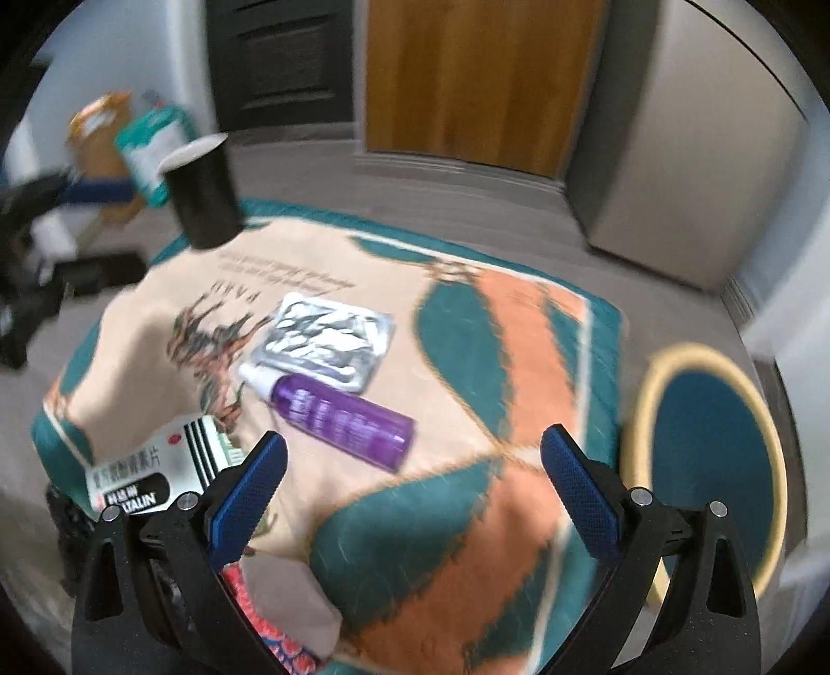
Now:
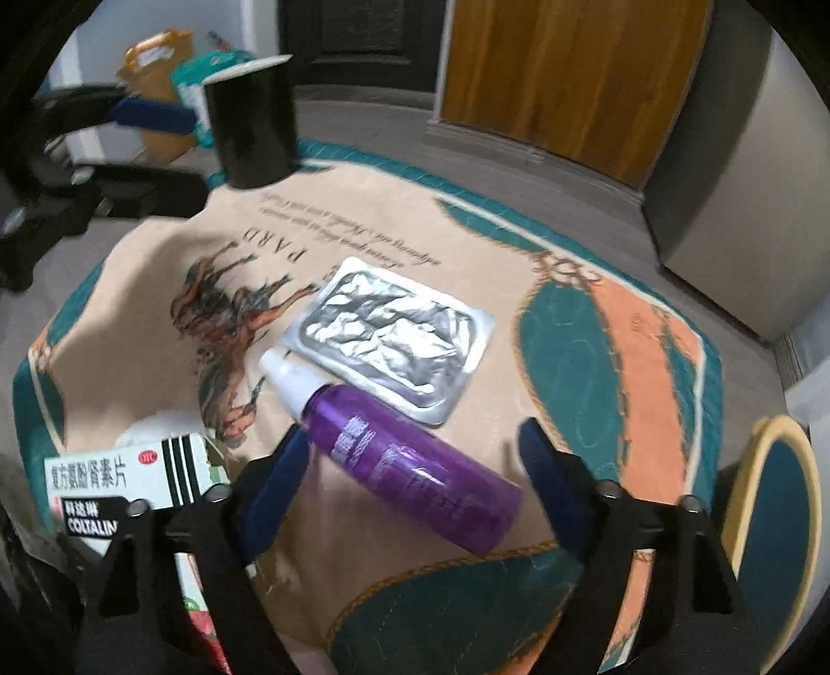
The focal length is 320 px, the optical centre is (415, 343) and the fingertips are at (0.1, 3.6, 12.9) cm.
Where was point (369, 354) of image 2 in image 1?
[309, 355]
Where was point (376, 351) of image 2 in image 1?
[313, 352]
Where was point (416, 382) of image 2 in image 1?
[341, 367]
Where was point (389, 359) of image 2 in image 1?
[322, 355]
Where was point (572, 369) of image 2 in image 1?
[459, 341]
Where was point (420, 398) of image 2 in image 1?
[345, 377]
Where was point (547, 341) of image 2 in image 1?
[438, 325]
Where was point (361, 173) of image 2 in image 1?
[292, 224]
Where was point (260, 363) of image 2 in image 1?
[239, 373]
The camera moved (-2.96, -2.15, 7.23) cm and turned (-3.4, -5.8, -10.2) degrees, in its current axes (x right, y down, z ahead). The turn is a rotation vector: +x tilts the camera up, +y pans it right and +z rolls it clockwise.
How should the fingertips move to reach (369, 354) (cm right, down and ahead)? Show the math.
Match in image 1: (309, 355)
Lens distortion: small
With the camera's turn undone = (309, 355) rotated by (3.4, 5.8, 10.2) degrees = (345, 320)
Parallax in y = 320 − 354 = -34 px
Pixels from centre = 320 − 343 = -23 px
Depth = (focal length × move down − pixels from centre × move ahead) ÷ parallax = (320 × (-2.15) − (-23) × 7.23) ÷ (-34) = (-688 − (-166.29)) ÷ (-34) = -521.71 ÷ (-34) = 15.3 cm
Right of the camera = (x − centre x) × depth ÷ focal length = (369 − 415) × 15.3 ÷ 320 = -2.2 cm
Down from the camera = (y − centre y) × depth ÷ focal length = (354 − 343) × 15.3 ÷ 320 = 0.5 cm
From the fingertips = (right, down, depth) − fingertips = (-2.2, 0.5, 15.3) − (0.1, 3.6, 12.9) = (-2.3, -3.1, 2.4) cm
Would the fingertips close on that exact spot? no
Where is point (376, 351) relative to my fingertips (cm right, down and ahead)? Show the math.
Match in image 1: (313, 352)
Lens distortion: small
With the camera's turn undone = (313, 352) rotated by (3.4, 5.8, 10.2) degrees = (349, 318)
Parallax in y = 318 − 351 = -33 px
Pixels from centre = 318 − 343 = -25 px
Depth = (focal length × move down − pixels from centre × move ahead) ÷ parallax = (320 × (-2.15) − (-25) × 7.23) ÷ (-33) = (-688 − (-180.75)) ÷ (-33) = -507.25 ÷ (-33) = 15.4 cm
Right of the camera = (x − centre x) × depth ÷ focal length = (376 − 415) × 15.4 ÷ 320 = -1.9 cm
Down from the camera = (y − centre y) × depth ÷ focal length = (351 − 343) × 15.4 ÷ 320 = 0.4 cm
From the fingertips = (right, down, depth) − fingertips = (-1.9, 0.4, 15.4) − (0.1, 3.6, 12.9) = (-2.0, -3.2, 2.5) cm
Would the fingertips close on that exact spot? no
